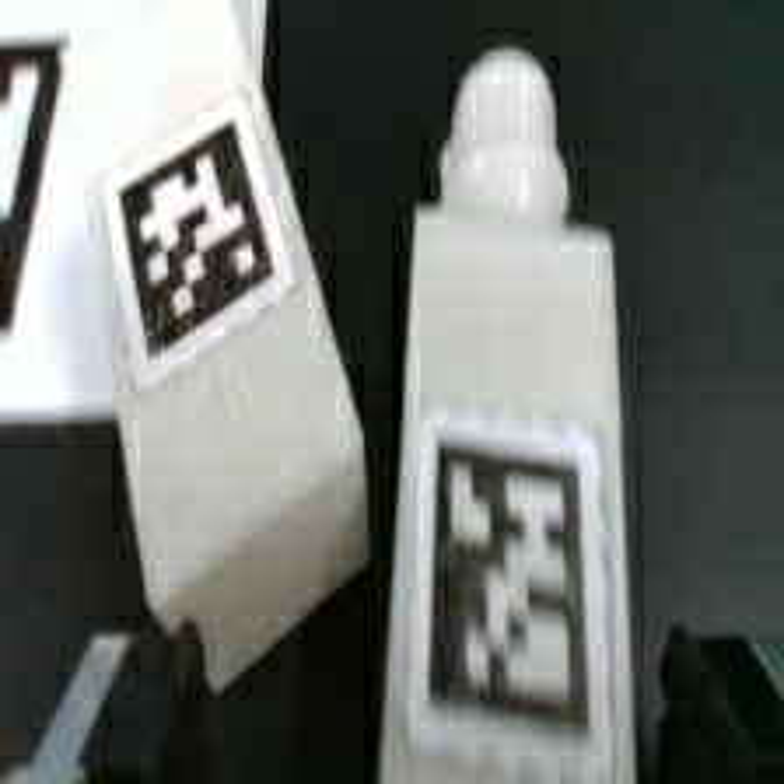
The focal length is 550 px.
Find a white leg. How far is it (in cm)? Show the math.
Location: (509, 421)
Opposite edges: (404, 416), (617, 416)
Size in pixels = 617 - 404 = 213 px
True size: about 2.9 cm
Distance = focal length * true size / size in pixels = 550 * 2.9 / 213 = 7.5 cm
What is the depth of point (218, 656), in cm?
9.0
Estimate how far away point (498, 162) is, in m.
0.095
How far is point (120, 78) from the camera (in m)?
0.103
